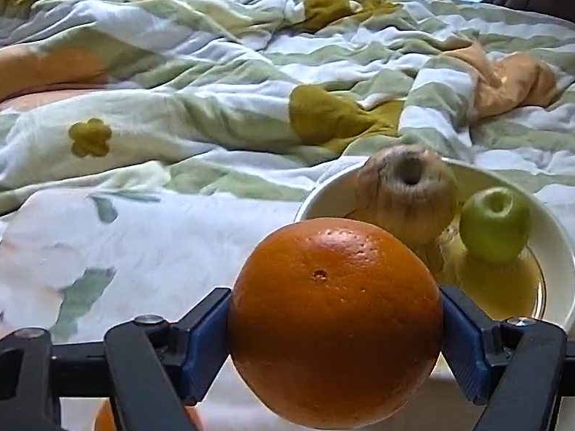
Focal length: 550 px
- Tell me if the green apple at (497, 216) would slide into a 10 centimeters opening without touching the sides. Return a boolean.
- true
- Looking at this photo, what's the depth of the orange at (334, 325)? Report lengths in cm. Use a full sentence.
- The orange at (334, 325) sits 11.5 centimeters from the camera.
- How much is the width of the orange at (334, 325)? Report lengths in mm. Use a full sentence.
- The real-world width of the orange at (334, 325) is close to 50 millimeters.
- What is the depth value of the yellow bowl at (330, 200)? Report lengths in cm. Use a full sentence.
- In this image, the depth of the yellow bowl at (330, 200) is roughly 39.6 centimeters.
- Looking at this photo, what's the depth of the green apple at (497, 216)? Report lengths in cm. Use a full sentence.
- The distance from the camera to the green apple at (497, 216) is 35.9 centimeters.
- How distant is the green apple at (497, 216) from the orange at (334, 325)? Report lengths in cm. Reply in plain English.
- Straight-line distance, the orange at (334, 325) to the green apple at (497, 216): 26.8 centimeters.
